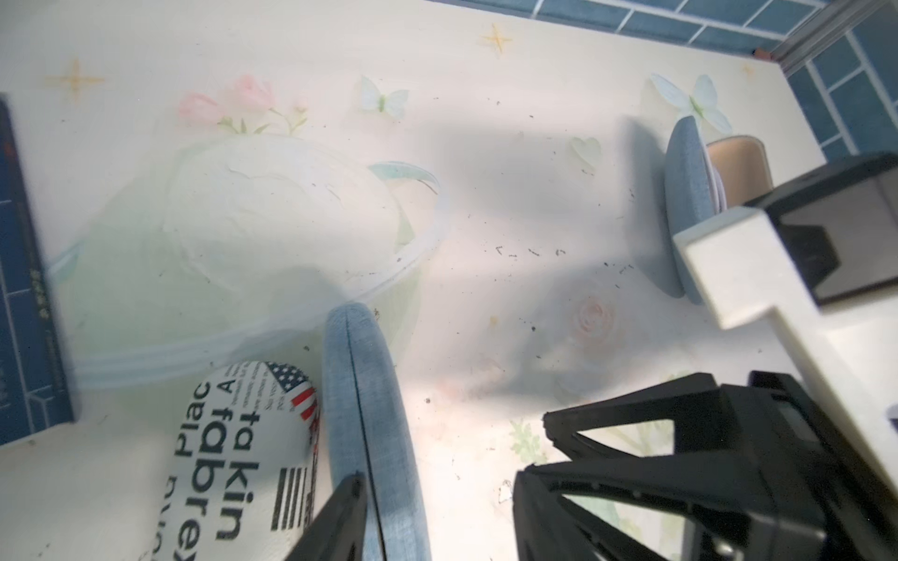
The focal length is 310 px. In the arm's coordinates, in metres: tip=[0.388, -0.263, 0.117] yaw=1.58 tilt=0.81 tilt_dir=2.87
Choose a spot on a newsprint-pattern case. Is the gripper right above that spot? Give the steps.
Newsprint-pattern case: at (232, 460)
Going straight down, the gripper lands at: (392, 439)
Offset right in the picture ≈ -0.075 m
Offset up in the picture ≈ -0.002 m
Picture right, in the arm's axes = (cos(yaw), sin(yaw)) = (cos(1.58), sin(1.58)) = (-0.009, 1.000)
Picture up, in the arm's axes = (-sin(yaw), cos(yaw)) = (-1.000, -0.009)
Move = offset right × picture right + offset up × picture up = -0.075 × (-0.009, 1.000) + (-0.002) × (-1.000, -0.009) = (0.003, -0.075) m
New position = tip + move = (0.388, -0.263) + (0.003, -0.075) = (0.391, -0.338) m
Distance to move = √(0.003² + (-0.075)²) = 0.075 m
Lined up (within 0.02 m)? 0.075 ≥ 0.02, so no
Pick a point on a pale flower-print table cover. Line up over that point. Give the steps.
Pale flower-print table cover: at (486, 194)
Going straight down, the gripper lands at: (392, 439)
Offset right in the picture ≈ 0.069 m
Offset up in the picture ≈ 0.172 m
Picture right, in the arm's axes = (cos(yaw), sin(yaw)) = (cos(1.58), sin(1.58)) = (-0.009, 1.000)
Picture up, in the arm's axes = (-sin(yaw), cos(yaw)) = (-1.000, -0.009)
Move = offset right × picture right + offset up × picture up = 0.069 × (-0.009, 1.000) + 0.172 × (-1.000, -0.009) = (-0.173, 0.067) m
New position = tip + move = (0.388, -0.263) + (-0.173, 0.067) = (0.215, -0.196) m
Distance to move = √((-0.173)² + 0.067²) = 0.186 m
Lined up already (within 0.02 m)? 0.186 ≥ 0.02, so no
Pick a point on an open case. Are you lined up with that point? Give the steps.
Open case: at (685, 208)
Going straight down, the gripper lands at: (392, 439)
Offset right in the picture ≈ 0.229 m
Offset up in the picture ≈ 0.163 m
Picture right, in the arm's axes = (cos(yaw), sin(yaw)) = (cos(1.58), sin(1.58)) = (-0.009, 1.000)
Picture up, in the arm's axes = (-sin(yaw), cos(yaw)) = (-1.000, -0.009)
Move = offset right × picture right + offset up × picture up = 0.229 × (-0.009, 1.000) + 0.163 × (-1.000, -0.009) = (-0.165, 0.228) m
New position = tip + move = (0.388, -0.263) + (-0.165, 0.228) = (0.223, -0.035) m
Distance to move = √((-0.165)² + 0.228²) = 0.281 m
Lined up (within 0.02 m)? 0.281 ≥ 0.02, so no
